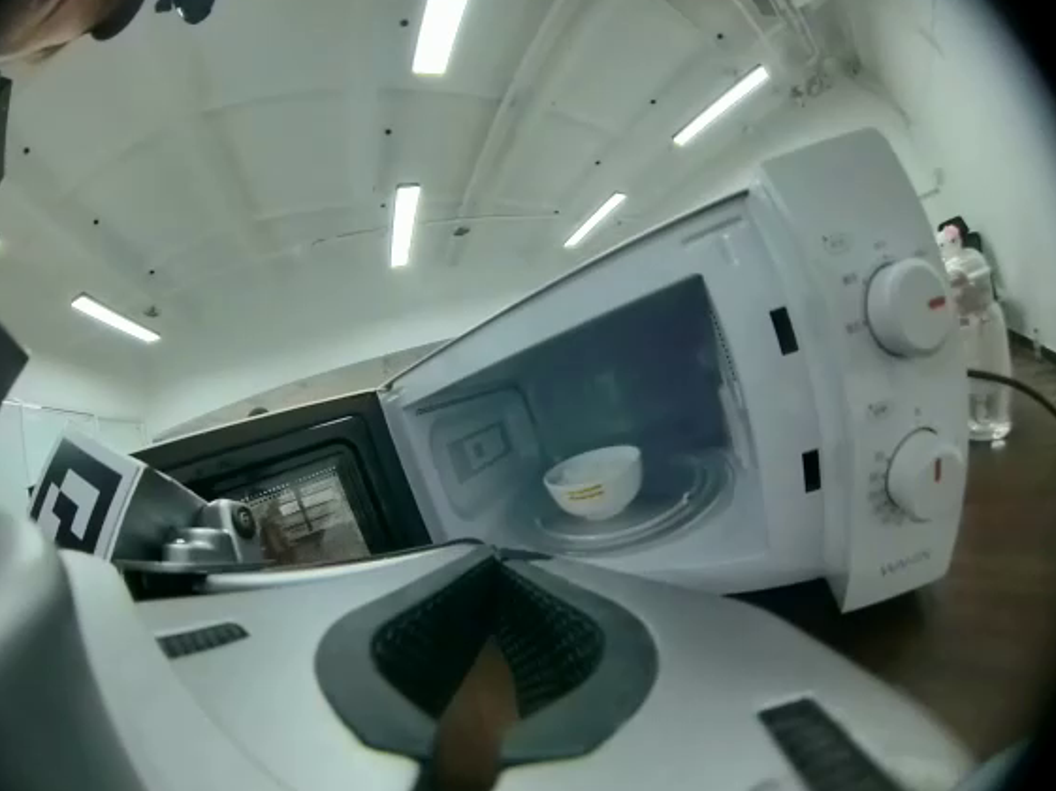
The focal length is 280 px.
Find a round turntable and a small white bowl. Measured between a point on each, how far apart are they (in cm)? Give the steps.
Round turntable: pixel (689, 501), depth ≈ 21.4 cm
Small white bowl: pixel (592, 481), depth ≈ 22.4 cm
Offset across the image ≈ 9.4 cm
Depth offset = 22.4 - 21.4 = 1.0 cm
Total distance = sqrt(offset across the image^2 + depth offset^2) = sqrt(9.4^2 + 1.0^2) = 9.5 cm
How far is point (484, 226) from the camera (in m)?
3.637
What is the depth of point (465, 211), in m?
3.248
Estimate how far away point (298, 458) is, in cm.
22.1
